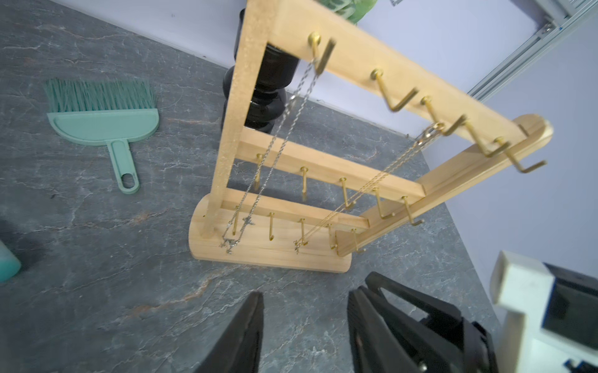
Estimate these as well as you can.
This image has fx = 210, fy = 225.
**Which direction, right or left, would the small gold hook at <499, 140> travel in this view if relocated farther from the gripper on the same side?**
Right

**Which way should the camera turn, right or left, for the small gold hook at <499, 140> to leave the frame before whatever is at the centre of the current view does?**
Left

